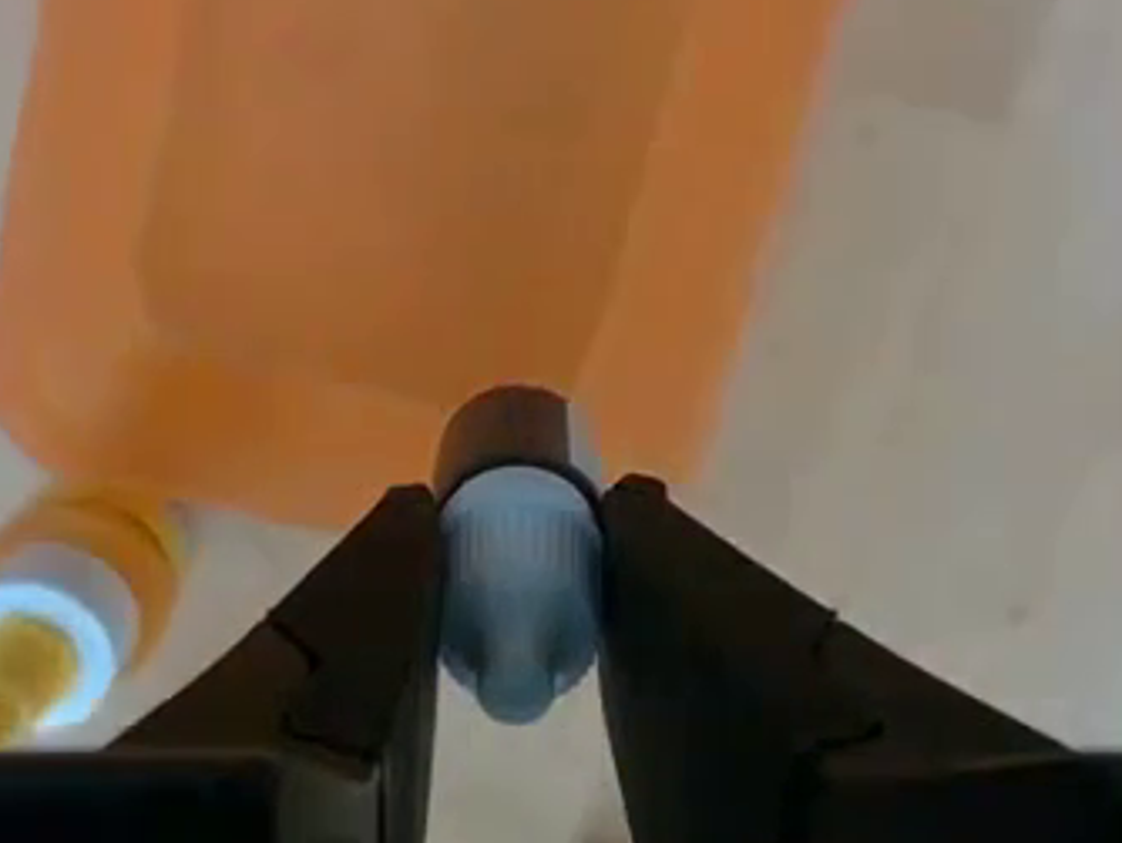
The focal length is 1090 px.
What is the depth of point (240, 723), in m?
0.060
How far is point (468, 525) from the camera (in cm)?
9.6
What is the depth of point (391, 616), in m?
0.075
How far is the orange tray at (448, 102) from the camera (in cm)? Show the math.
True size ≈ 16.9 cm
Edges: (39, 32), (794, 160)
Size in the image = √((794 - 39)² + (160 - 32)²) = 766 px
Depth = focal length · true size / size in the image = 1090 · 16.9 / 766 = 24.0 cm
